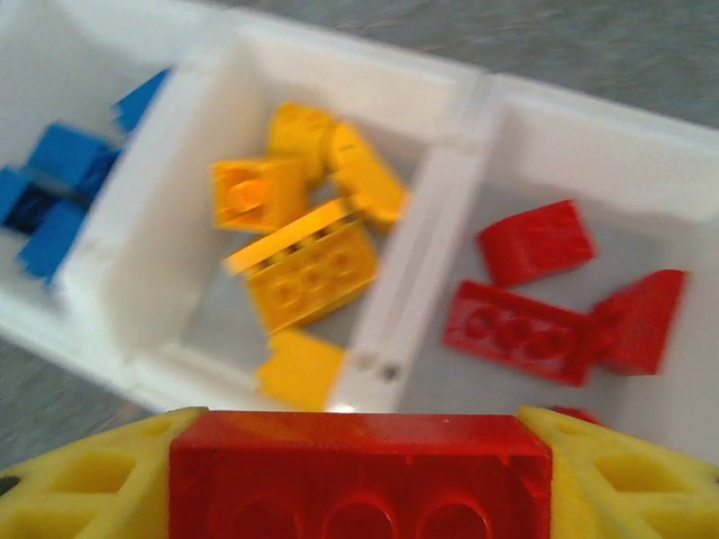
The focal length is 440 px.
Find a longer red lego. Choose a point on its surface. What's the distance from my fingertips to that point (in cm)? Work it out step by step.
Where the fingertips would meet: at (365, 430), depth: about 9.3 cm
Longer red lego: at (253, 476), depth: about 7.0 cm
Forward = object depth - fingertip depth = 7.0 - 9.3 = -2.3 cm
Right of the fingertips: about -1.8 cm
Down from the fingertips: about -0.2 cm
Total distance = sqrt(forward^2 + right^2 + down^2) = sqrt((-2.3)^2 + (-1.8)^2 + (-0.2)^2) = 2.9 cm
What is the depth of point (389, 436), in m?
0.074
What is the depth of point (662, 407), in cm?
17.8
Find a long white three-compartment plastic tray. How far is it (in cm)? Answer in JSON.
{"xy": [143, 314], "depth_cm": 19.8}
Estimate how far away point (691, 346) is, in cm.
17.5
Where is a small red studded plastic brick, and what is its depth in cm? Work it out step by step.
Location: (540, 241)
Edge pixels: (486, 260), (583, 228)
Apparent size = sqrt((583 - 486)^2 + (260 - 228)^2) = 102 px
True size: about 4.8 cm
Distance from the camera = focal length * true size / apparent size = 440 * 4.8 / 102 = 20.7 cm
